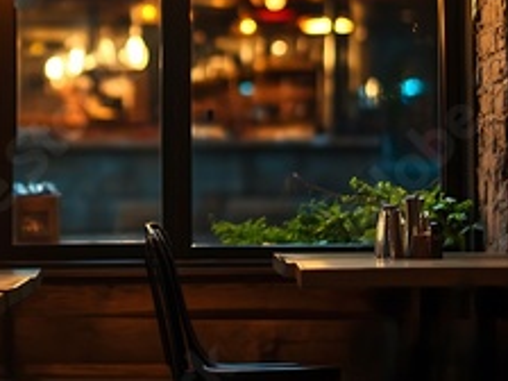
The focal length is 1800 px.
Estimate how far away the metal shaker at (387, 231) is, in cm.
600.8
